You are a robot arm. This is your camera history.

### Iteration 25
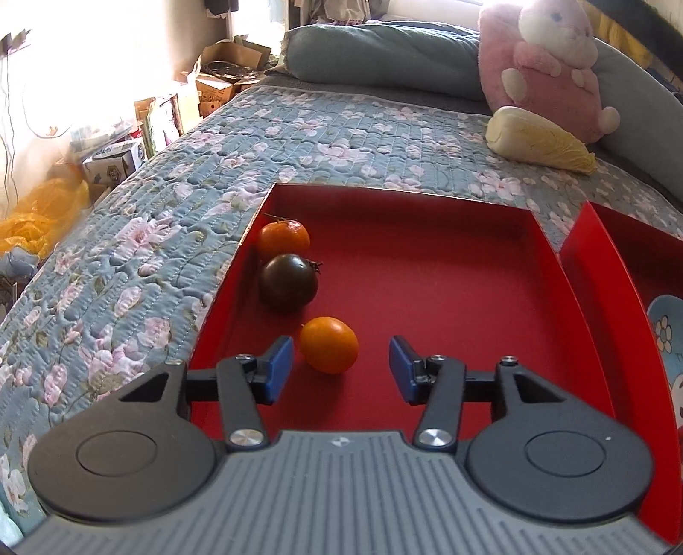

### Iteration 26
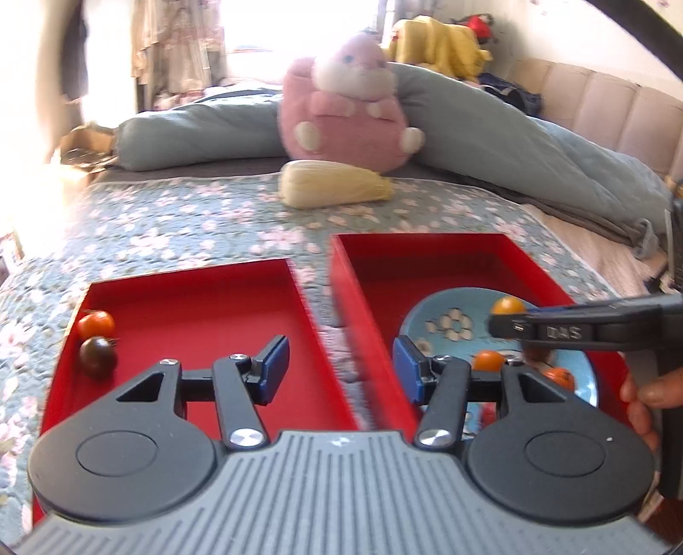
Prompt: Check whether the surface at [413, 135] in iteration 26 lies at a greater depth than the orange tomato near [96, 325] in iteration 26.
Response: Yes

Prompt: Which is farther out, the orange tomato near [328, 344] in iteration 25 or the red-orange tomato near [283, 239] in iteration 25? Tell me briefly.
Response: the red-orange tomato

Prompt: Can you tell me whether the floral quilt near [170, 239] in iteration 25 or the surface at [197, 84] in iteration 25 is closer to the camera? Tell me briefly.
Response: The floral quilt near [170, 239] in iteration 25 sits closer.

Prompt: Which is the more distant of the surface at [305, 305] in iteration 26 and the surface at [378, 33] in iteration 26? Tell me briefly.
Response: That's the surface at [378, 33] in iteration 26.

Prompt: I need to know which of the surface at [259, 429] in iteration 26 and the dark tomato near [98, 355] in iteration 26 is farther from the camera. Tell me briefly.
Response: The dark tomato near [98, 355] in iteration 26, it's more distant.

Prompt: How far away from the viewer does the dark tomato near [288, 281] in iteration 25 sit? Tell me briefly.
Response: The dark tomato near [288, 281] in iteration 25 sits about 7.6 inches away.

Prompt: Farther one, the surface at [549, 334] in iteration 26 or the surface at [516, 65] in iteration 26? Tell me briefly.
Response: The surface at [516, 65] in iteration 26, it's more distant.

